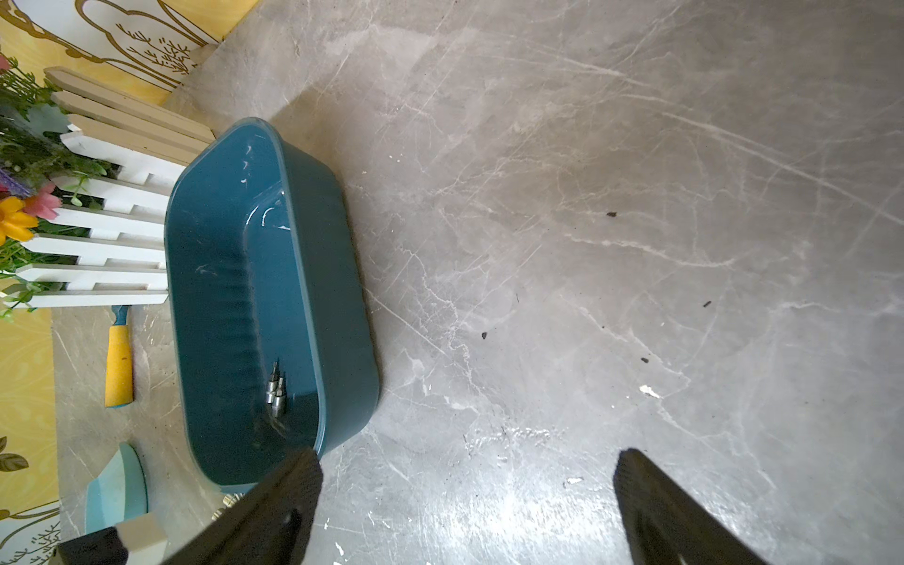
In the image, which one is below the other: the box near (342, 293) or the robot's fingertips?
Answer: The robot's fingertips appear below the box near (342, 293) in the image.
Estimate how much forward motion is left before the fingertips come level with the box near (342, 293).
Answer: The forward distance from the fingertips along the tool axis to the box near (342, 293) is 143 millimetres.
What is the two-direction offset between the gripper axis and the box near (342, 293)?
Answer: The in-plane displacement from the gripper axis to the box near (342, 293) amounts to 89 millimetres to the left and 23 millimetres down.
